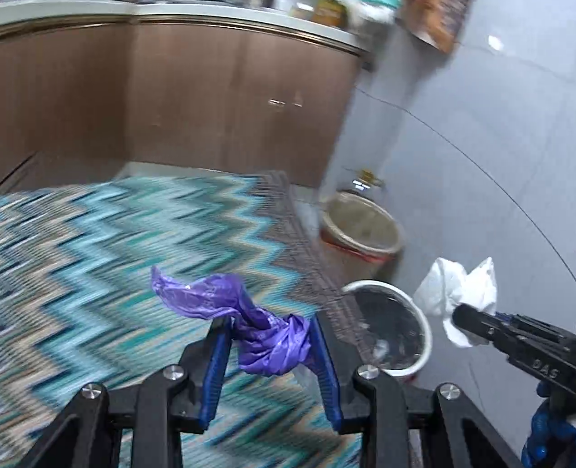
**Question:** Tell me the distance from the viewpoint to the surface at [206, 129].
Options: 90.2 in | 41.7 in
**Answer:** 41.7 in

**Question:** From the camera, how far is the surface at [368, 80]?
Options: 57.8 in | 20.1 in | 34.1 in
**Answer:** 34.1 in

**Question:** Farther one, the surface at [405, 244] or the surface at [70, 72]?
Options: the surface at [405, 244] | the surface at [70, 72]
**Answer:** the surface at [405, 244]

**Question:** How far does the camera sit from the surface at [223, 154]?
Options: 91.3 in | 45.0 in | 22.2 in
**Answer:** 45.0 in

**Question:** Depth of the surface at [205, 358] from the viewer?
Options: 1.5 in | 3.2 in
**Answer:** 3.2 in

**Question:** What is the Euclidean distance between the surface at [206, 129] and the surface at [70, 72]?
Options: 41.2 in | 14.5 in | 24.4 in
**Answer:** 24.4 in

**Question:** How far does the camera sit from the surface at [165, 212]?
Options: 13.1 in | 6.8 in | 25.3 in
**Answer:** 13.1 in

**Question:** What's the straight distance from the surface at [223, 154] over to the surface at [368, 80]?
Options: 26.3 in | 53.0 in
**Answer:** 26.3 in

